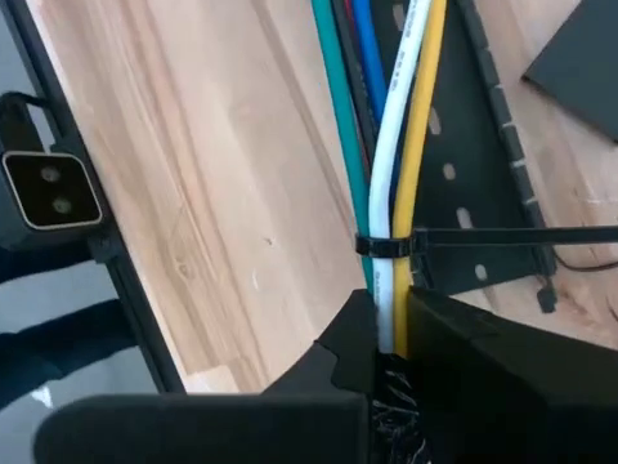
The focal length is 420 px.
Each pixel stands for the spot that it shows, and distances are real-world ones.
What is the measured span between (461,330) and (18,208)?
246 millimetres

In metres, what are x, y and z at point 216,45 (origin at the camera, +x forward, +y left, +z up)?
(0.233, 0.050, 0.102)

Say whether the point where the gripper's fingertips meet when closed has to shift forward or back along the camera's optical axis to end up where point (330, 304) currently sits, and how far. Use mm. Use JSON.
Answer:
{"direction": "forward", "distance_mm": 124}

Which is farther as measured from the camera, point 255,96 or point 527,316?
point 255,96

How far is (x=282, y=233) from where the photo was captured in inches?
9.26

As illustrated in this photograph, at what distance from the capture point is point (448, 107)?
0.188 m

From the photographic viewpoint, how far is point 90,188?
27.0cm

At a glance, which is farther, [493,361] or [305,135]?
[305,135]

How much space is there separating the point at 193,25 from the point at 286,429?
0.815 feet

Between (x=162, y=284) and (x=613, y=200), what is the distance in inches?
9.97

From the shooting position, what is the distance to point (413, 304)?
86mm

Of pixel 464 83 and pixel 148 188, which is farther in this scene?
pixel 148 188

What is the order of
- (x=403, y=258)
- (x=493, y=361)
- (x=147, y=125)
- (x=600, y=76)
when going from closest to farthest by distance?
(x=493, y=361), (x=403, y=258), (x=600, y=76), (x=147, y=125)

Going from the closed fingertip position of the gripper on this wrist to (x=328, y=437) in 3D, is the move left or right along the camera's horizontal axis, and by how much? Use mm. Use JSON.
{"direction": "left", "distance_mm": 18}

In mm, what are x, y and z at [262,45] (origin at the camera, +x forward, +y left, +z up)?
(223, 25, 99)

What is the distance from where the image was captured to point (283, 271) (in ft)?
0.783

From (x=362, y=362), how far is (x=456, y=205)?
0.148 meters

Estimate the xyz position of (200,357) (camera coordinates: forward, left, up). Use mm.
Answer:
(270, 69, -80)

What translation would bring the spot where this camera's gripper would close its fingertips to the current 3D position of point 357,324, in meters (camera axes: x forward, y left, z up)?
(-0.027, 0.010, 0.001)

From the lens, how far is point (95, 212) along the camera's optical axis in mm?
268

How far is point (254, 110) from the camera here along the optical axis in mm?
231

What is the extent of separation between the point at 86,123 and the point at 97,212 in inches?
2.26

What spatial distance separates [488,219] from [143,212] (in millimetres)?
204

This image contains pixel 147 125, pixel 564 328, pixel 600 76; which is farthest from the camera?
pixel 147 125

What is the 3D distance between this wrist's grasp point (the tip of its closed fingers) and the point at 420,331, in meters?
0.028

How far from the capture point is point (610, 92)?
0.550 feet

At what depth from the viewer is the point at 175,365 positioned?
27.8cm
